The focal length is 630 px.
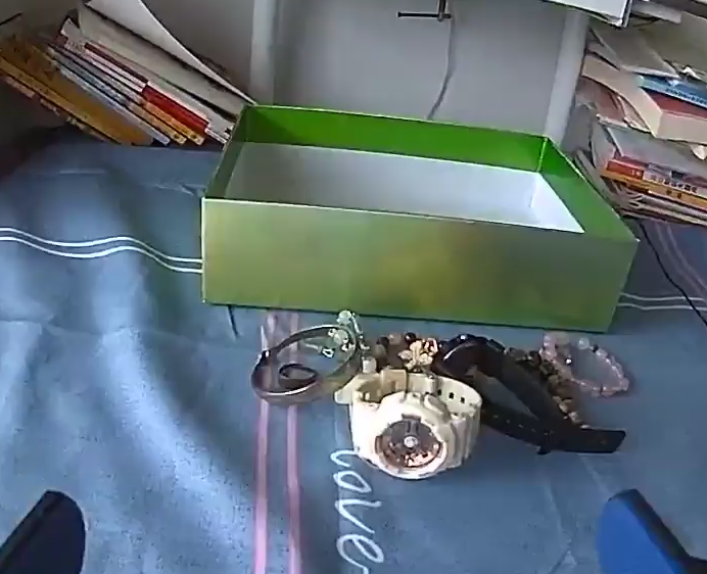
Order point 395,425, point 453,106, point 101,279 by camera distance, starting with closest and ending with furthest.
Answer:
point 395,425, point 101,279, point 453,106

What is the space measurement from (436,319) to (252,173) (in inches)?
8.80

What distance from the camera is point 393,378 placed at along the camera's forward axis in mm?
317

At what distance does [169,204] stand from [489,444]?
0.333 m

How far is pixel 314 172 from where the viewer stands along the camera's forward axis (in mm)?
539

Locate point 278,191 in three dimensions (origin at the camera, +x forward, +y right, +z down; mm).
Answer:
(534, -64, -82)

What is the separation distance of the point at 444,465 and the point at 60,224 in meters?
0.351

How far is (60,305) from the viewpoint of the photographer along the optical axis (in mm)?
369

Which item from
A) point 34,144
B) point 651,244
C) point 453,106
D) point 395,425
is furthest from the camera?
point 453,106

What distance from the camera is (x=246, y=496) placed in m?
0.263

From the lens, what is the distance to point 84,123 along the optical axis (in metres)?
0.594

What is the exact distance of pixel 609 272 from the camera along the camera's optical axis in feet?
1.265

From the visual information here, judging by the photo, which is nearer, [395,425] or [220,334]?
[395,425]

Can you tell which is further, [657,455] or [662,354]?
[662,354]

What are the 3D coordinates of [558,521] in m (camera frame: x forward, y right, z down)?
(0.270, 0.097, 0.109)

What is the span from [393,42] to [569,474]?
0.571 meters

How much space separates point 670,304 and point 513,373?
0.209 meters

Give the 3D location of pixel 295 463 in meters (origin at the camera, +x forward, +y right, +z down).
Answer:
(0.287, -0.027, 0.083)

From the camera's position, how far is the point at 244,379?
336 mm

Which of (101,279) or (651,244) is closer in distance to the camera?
(101,279)

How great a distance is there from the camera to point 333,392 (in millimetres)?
332

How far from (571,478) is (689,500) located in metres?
0.070

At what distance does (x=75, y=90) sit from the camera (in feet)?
1.873
